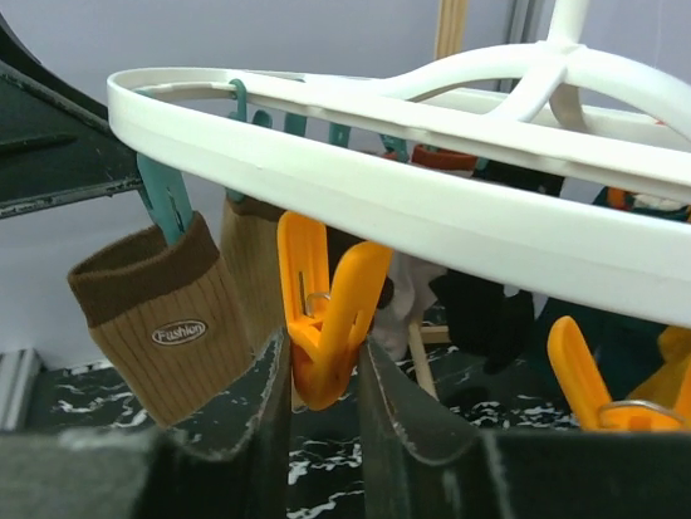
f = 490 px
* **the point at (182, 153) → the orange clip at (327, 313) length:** 0.066 m
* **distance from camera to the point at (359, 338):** 0.135 m
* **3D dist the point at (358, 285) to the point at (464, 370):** 0.609 m
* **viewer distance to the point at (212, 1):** 0.536 m
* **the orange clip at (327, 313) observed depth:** 0.135 m
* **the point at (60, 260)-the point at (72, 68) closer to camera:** the point at (72, 68)
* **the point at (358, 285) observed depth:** 0.129 m
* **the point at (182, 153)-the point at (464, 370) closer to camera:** the point at (182, 153)
